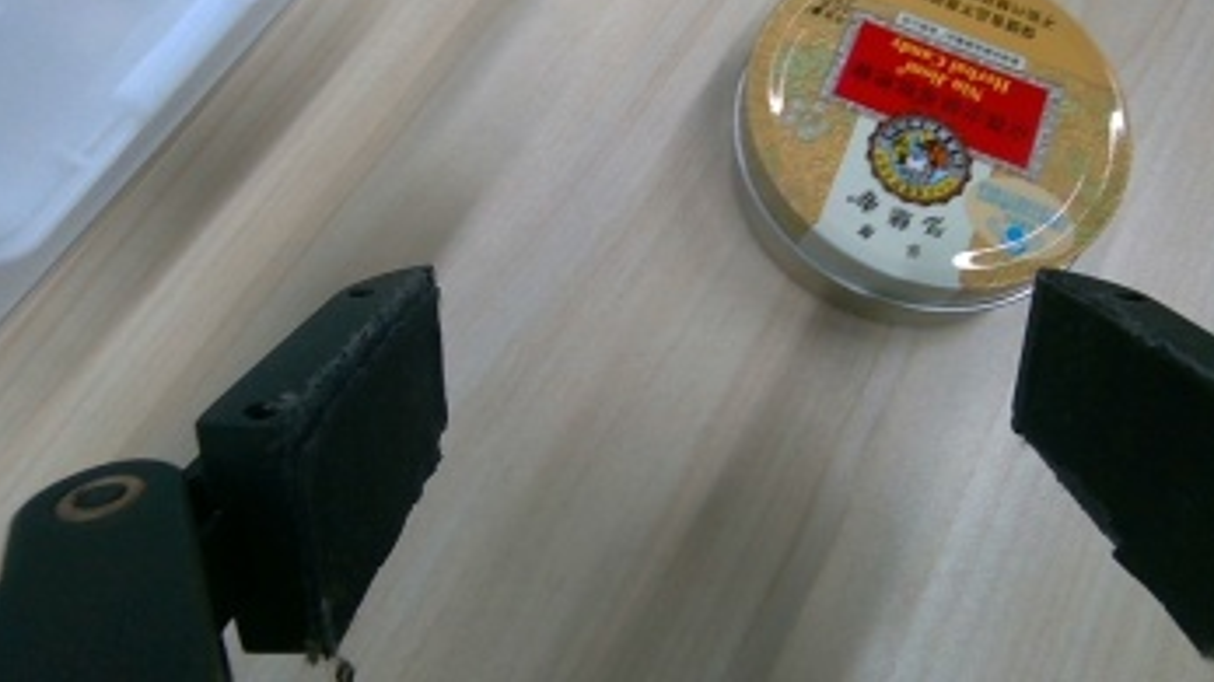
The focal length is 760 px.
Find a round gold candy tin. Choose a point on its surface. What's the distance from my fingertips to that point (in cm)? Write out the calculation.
Where the fingertips would meet: pixel (729, 313), depth ~ 11.4 cm
Round gold candy tin: pixel (935, 155), depth ~ 13.3 cm
Ahead = object depth - fingertip depth = 13.3 - 11.4 = 1.9 cm
Right of the fingertips ~ 3.8 cm
Down from the fingertips ~ -2.6 cm
Total distance = sqrt(ahead**2 + right**2 + down**2) = sqrt(1.9**2 + 3.8**2 + (-2.6)**2) = 5.0 cm
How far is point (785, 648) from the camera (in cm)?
12.8
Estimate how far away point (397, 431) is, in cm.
8.2
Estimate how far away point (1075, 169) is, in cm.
13.3
